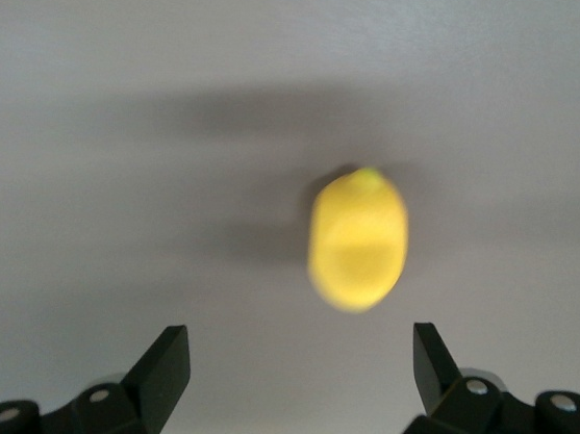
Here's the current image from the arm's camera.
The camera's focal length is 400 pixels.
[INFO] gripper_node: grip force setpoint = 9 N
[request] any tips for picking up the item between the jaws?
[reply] Grip gently around its sides
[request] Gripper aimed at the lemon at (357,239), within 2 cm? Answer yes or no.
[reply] No
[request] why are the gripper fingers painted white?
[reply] They aren't white, the gripper fingers are black.
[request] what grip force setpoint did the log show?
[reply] 9 N
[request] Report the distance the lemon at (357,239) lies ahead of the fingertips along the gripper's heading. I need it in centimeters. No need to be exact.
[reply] About 7 cm
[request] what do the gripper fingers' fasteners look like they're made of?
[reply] Metal, probably steel
